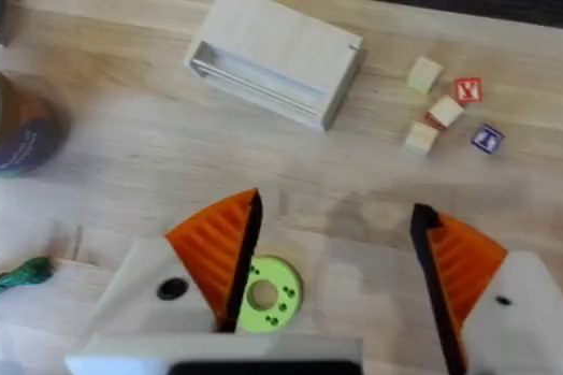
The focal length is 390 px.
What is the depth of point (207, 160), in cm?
50.5
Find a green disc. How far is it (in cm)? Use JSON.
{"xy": [266, 296], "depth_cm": 47.3}
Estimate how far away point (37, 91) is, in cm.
53.0
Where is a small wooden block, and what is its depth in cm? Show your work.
Position in the image: (467, 90)
Opposite edges: (453, 90), (481, 90)
Size in pixels = 481 - 453 = 28 px
Real size ~ 3.3 cm
Depth = focal length * real size / size in pixels = 390 * 3.3 / 28 = 46.0 cm
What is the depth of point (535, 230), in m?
0.472
